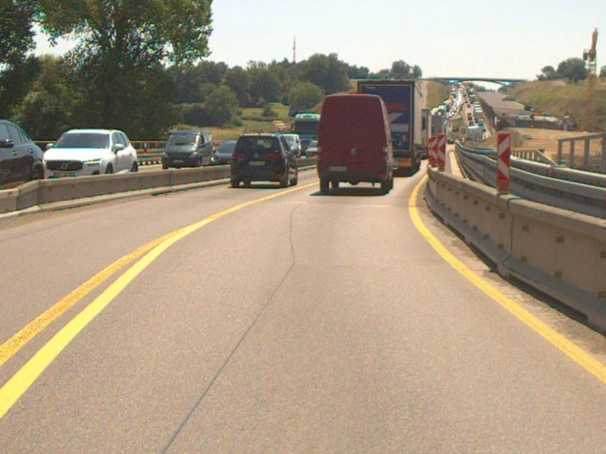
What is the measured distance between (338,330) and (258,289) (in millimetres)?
2465

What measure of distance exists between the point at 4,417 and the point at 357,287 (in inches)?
254

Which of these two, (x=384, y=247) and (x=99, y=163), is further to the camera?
(x=99, y=163)

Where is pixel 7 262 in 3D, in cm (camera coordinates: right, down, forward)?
(-342, 39, 1516)

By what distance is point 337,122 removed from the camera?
3539 cm

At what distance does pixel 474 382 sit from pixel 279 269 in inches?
254

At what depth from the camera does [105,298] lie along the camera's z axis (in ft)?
38.9

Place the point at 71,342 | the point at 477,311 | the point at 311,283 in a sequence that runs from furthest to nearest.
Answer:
the point at 311,283, the point at 477,311, the point at 71,342

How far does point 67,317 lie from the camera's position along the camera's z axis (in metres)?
10.7

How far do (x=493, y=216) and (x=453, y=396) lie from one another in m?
9.04

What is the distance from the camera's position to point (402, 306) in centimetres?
1173

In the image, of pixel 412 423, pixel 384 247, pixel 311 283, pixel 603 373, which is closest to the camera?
pixel 412 423

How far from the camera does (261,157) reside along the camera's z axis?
3957 centimetres

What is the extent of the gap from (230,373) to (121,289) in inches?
177

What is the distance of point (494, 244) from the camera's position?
16.1 metres

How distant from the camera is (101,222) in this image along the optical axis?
72.3ft

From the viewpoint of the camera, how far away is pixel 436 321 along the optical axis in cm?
1080

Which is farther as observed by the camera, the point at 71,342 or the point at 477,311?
the point at 477,311

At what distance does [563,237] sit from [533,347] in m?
2.82

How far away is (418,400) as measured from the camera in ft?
24.5

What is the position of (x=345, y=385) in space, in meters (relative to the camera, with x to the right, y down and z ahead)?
(0.25, 0.90, 7.97)

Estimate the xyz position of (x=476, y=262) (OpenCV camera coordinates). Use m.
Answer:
(2.09, 0.40, 15.89)

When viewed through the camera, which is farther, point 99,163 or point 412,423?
point 99,163
